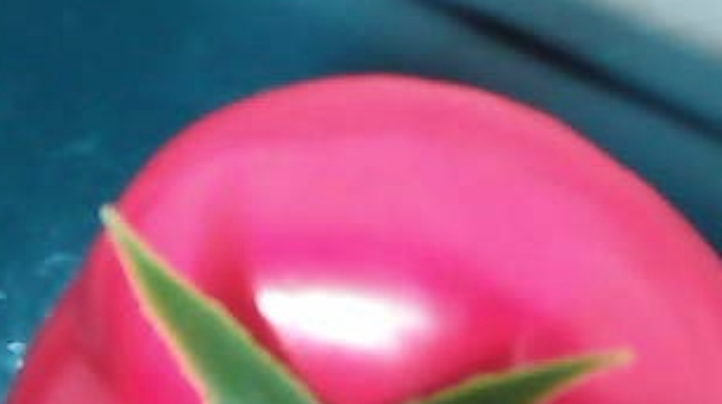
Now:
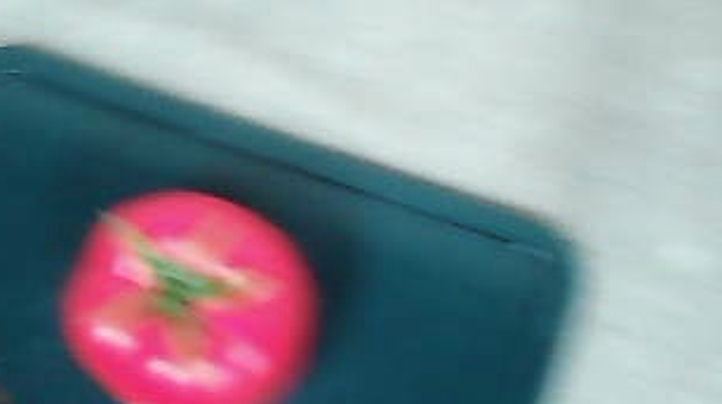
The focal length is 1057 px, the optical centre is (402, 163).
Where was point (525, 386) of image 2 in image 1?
out of view
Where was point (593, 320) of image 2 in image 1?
out of view
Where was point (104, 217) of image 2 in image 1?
[158, 164]
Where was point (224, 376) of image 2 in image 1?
out of view
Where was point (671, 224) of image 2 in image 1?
out of view
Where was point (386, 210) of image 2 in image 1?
out of view
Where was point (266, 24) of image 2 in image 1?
out of view
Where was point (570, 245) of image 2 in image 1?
out of view
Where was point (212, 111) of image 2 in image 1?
out of view
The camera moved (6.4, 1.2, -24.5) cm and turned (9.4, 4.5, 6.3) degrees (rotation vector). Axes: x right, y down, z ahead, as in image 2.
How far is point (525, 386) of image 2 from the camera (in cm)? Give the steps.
Same point in image 1: out of view, so can't triangulate
Estimated depth ~ 39.9 cm
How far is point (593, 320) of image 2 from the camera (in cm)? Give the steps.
Same point in image 1: out of view, so can't triangulate
Estimated depth ~ 41.1 cm
